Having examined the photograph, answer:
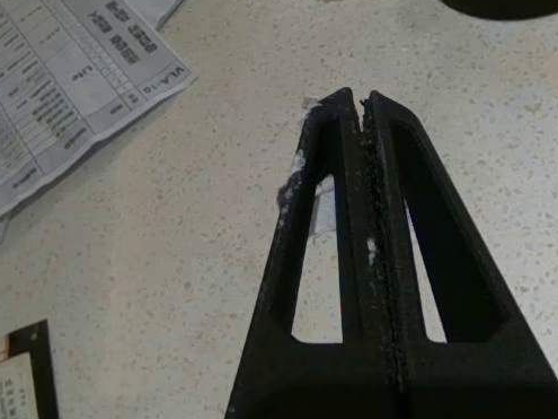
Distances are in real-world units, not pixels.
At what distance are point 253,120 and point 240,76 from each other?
0.043m

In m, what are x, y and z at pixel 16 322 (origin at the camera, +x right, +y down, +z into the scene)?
(-0.161, 0.068, 0.462)

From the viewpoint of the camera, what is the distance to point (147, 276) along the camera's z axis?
1.450 ft

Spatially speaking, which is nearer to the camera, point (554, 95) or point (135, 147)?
point (554, 95)

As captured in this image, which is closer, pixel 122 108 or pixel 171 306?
pixel 171 306

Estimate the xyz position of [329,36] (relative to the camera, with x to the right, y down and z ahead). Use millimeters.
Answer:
(35, -118, 494)

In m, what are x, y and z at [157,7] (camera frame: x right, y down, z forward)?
(-0.095, -0.157, 0.565)

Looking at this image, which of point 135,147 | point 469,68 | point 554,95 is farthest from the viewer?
point 135,147

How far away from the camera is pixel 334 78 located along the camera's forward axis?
1.547 feet

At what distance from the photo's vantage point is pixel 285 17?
517 millimetres

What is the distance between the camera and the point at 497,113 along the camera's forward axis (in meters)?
0.417

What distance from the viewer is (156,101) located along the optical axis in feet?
1.666

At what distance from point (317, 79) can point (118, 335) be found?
19.9 cm

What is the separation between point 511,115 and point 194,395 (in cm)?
23.1

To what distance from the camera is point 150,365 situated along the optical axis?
41.2cm

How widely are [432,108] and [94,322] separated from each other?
0.771 ft

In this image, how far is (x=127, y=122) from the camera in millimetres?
509

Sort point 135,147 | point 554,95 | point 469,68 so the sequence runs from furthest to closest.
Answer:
point 135,147 → point 469,68 → point 554,95

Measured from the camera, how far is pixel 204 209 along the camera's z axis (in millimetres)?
451

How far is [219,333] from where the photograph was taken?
40.7 cm

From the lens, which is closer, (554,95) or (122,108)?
(554,95)

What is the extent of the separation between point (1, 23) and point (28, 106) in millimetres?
125

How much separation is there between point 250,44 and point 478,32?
0.158m
